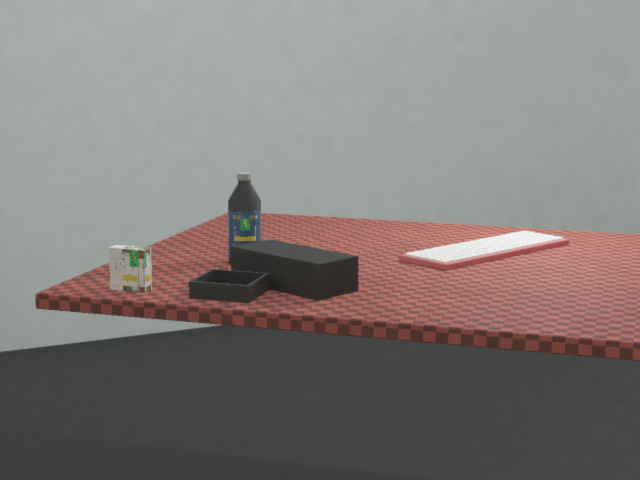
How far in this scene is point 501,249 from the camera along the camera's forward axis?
247.7cm

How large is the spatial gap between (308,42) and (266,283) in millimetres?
2823

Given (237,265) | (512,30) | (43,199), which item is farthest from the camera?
(512,30)

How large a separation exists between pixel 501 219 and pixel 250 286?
3.53m

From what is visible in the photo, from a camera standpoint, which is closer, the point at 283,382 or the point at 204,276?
the point at 204,276

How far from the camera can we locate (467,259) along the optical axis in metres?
2.38

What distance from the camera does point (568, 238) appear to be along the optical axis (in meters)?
2.71

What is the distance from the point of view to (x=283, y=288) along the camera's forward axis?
2.13 meters

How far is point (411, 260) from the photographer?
94.53 inches

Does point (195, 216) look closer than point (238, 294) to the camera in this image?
No

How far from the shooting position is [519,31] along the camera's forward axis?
5302 millimetres

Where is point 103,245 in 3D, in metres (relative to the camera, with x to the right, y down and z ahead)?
(-0.858, 0.022, 4.534)

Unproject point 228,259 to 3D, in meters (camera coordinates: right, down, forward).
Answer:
(-0.191, 0.041, 2.388)

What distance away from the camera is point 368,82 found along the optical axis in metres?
4.97

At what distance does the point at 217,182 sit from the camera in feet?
15.48

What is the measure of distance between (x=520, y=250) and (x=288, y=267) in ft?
2.07

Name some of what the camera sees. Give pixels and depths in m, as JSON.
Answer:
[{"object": "box", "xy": [299, 268], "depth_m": 2.093}, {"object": "tray", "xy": [229, 291], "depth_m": 2.053}]

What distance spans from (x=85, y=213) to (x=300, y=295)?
2.54 metres
